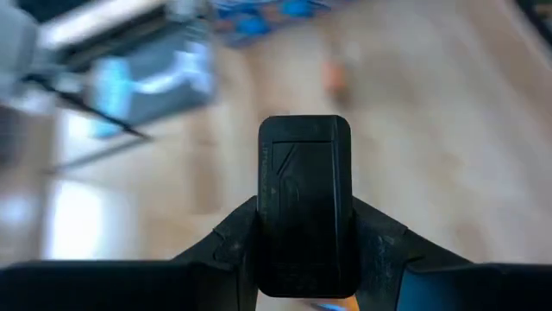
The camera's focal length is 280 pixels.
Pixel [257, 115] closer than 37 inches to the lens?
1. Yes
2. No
1
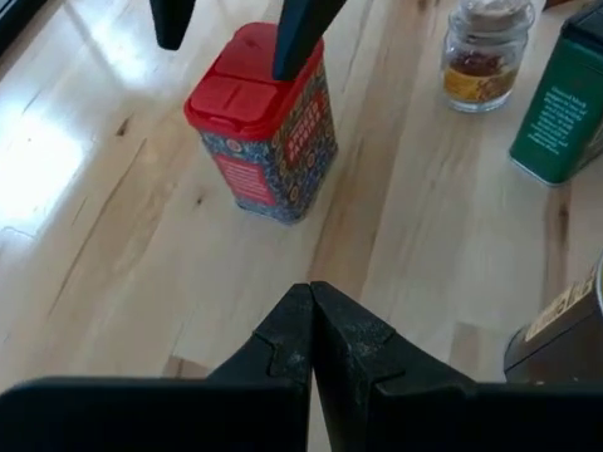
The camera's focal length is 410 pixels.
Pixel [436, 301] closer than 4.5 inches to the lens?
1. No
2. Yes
1
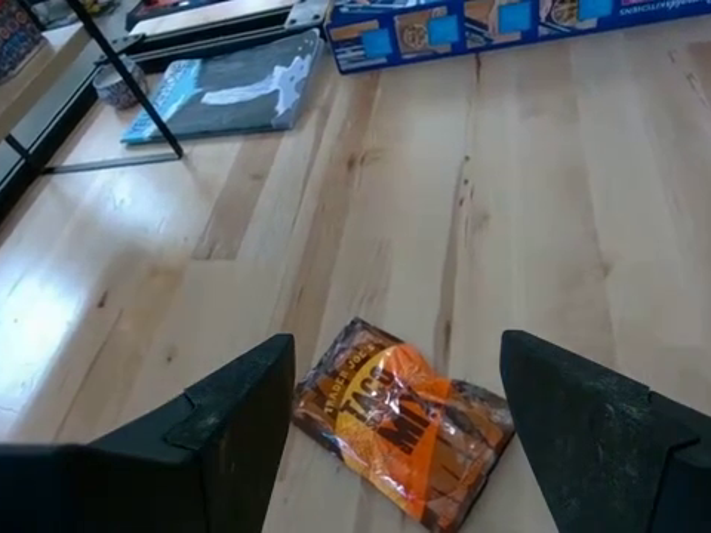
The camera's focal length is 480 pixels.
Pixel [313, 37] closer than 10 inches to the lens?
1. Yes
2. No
2
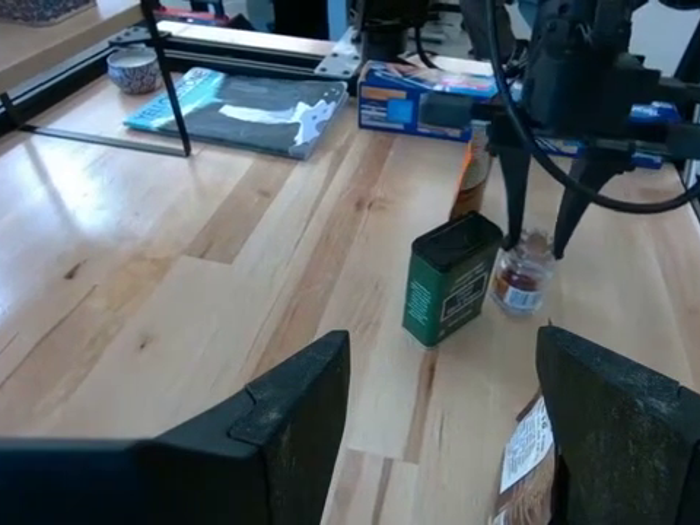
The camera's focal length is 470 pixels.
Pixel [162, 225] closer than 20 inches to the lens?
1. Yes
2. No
1
